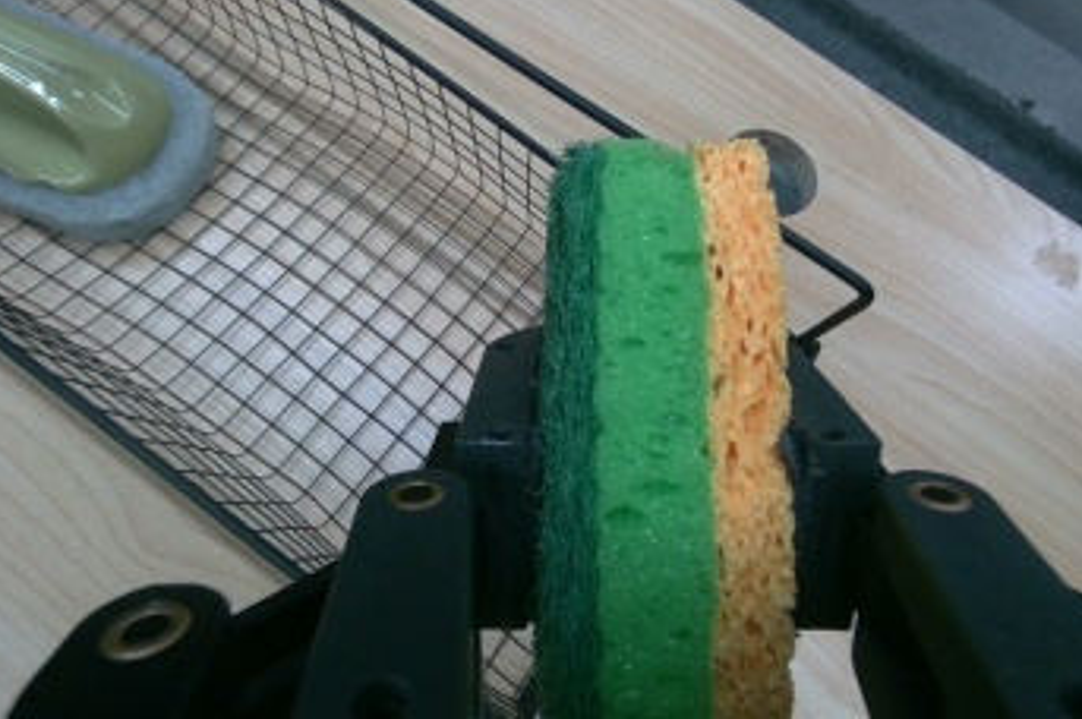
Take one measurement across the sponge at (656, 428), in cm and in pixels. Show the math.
True size ≈ 2.6 cm
Edges: (544, 428), (777, 428)
Apparent size = 777 - 544 = 233 px
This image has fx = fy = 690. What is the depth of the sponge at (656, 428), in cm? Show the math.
Distance = focal length × true size / apparent size = 690 × 2.6 / 233 = 7.7 cm
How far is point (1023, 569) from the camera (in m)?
0.061
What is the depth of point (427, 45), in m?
0.322
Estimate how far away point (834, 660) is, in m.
0.257
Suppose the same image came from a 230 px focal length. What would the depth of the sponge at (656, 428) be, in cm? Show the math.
Distance = focal length × true size / apparent size = 230 × 2.6 / 233 = 2.6 cm
